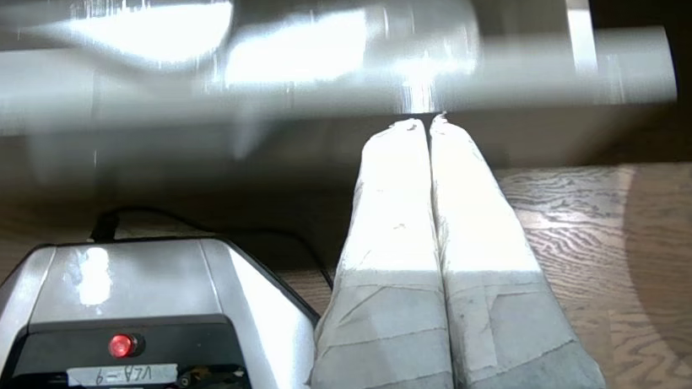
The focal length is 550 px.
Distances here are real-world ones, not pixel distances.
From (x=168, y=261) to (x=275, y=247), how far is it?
25.8 centimetres

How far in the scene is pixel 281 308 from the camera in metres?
0.65

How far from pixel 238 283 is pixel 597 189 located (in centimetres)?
58.6

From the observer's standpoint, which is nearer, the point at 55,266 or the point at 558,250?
the point at 55,266

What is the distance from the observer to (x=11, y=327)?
67.8 centimetres

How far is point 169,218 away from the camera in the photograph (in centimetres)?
94.1

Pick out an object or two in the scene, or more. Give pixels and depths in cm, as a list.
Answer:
- wooden floor (595, 220): 85.4 cm

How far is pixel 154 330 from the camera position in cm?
65.9

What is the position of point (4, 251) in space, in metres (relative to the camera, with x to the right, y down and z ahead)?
(-0.578, 0.095, 0.963)

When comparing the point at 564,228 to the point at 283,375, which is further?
the point at 564,228

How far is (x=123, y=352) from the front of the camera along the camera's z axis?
2.133 ft

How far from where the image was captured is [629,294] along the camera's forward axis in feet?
2.72

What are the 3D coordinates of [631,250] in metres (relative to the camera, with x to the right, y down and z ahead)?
(0.455, 0.089, 0.840)

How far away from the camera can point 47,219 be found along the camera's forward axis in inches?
37.95

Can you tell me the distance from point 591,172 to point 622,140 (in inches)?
3.08

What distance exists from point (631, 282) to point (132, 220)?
0.82m

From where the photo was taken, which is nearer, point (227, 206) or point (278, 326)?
point (278, 326)

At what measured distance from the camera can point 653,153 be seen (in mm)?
859
